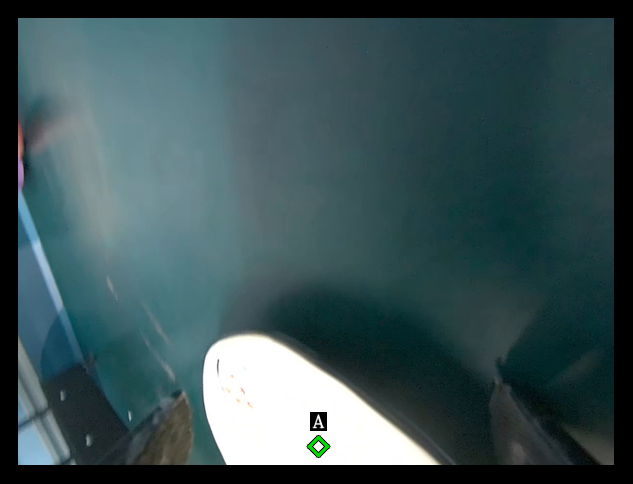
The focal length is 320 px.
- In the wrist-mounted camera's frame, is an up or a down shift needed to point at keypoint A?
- down
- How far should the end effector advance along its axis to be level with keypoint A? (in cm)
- 3.3 cm
